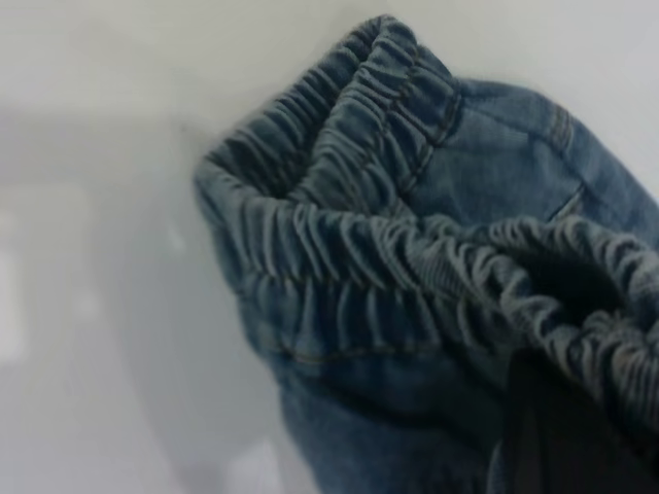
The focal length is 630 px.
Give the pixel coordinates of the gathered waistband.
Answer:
(350,256)

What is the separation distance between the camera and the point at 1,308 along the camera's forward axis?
0.17 metres

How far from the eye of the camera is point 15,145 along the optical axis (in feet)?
0.59

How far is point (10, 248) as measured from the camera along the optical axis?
17.6cm

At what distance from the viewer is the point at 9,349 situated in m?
0.18

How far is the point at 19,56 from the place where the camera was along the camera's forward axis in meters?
0.18
